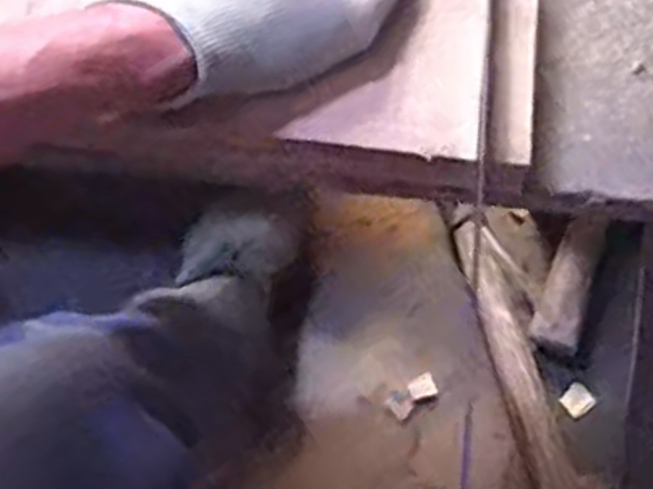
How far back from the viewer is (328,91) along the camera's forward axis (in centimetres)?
45.0

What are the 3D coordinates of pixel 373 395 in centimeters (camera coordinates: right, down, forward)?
(4.4, 13.5, 90.6)

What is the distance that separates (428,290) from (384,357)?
0.071 metres

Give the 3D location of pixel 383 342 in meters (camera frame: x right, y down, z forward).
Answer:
(0.053, 0.089, 0.916)

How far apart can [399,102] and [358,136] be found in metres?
0.025

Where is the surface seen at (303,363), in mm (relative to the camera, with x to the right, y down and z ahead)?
(-18, 106, 917)

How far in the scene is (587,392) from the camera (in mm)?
895

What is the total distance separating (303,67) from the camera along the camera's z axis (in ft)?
1.422

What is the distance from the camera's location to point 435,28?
0.462 m

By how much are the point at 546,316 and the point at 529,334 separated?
2.5 centimetres

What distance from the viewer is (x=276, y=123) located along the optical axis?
44.6 centimetres

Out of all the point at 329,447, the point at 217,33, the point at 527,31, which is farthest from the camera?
the point at 329,447

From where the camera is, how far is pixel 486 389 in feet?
2.947

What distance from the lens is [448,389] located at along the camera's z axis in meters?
0.901

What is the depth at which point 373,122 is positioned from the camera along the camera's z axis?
44.6 centimetres

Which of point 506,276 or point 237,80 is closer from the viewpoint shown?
point 237,80

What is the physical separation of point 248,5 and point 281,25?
0.053 ft

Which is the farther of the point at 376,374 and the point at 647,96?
the point at 376,374

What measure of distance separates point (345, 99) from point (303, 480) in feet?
1.702

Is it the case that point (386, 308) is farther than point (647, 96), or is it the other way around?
point (386, 308)

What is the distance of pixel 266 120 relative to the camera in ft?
1.459

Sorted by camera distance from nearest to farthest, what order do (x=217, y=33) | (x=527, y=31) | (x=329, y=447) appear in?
(x=217, y=33)
(x=527, y=31)
(x=329, y=447)

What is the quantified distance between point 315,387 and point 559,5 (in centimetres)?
49.8
